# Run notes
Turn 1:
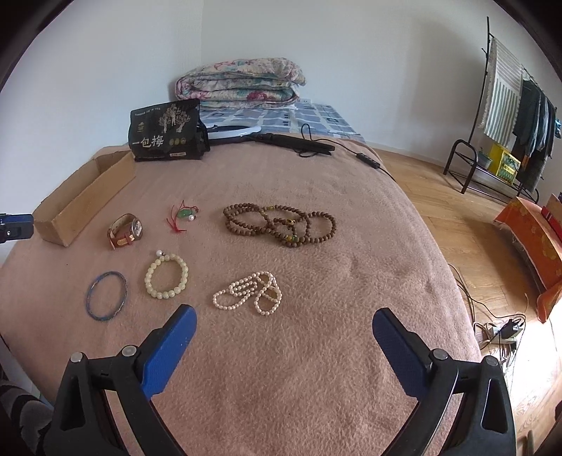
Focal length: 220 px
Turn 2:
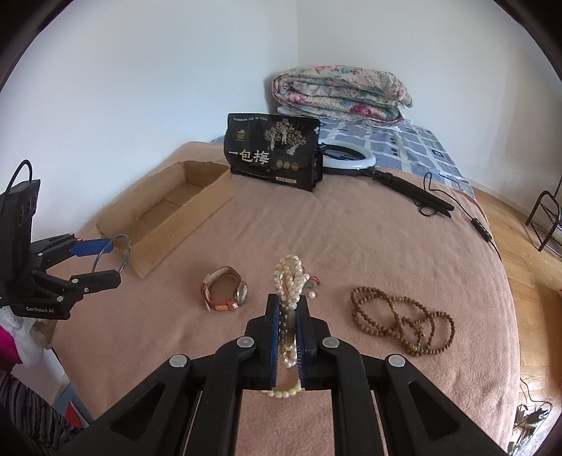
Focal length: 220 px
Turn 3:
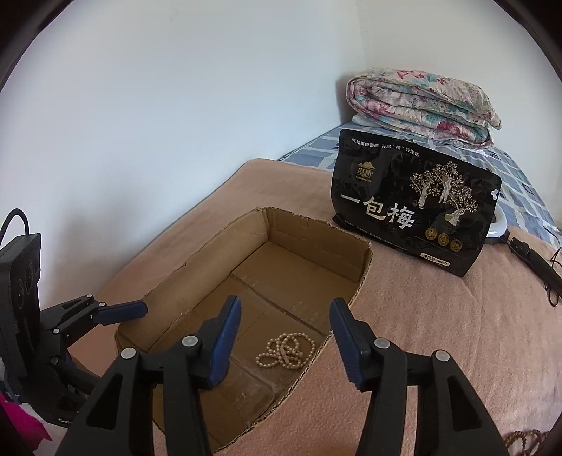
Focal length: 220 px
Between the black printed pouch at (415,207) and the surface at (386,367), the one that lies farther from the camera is the black printed pouch at (415,207).
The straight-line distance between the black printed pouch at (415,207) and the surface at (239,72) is 49 cm.
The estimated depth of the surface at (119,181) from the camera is 30 cm.
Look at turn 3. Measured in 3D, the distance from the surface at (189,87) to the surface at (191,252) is 34 cm.
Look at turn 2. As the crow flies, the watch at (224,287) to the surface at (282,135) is 32 cm.
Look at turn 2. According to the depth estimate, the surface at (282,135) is 41 cm from the camera.
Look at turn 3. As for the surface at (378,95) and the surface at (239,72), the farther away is the surface at (378,95).
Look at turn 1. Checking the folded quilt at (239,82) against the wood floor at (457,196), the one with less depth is the folded quilt.
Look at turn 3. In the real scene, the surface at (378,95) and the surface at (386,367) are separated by 104 cm, point to point.
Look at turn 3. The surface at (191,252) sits 34 cm from the camera.
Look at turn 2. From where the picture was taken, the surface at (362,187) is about 45 cm away.
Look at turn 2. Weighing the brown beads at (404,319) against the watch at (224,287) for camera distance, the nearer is the brown beads.
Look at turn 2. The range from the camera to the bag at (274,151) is 43 cm.
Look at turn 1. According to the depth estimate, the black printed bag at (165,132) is 43 cm from the camera.
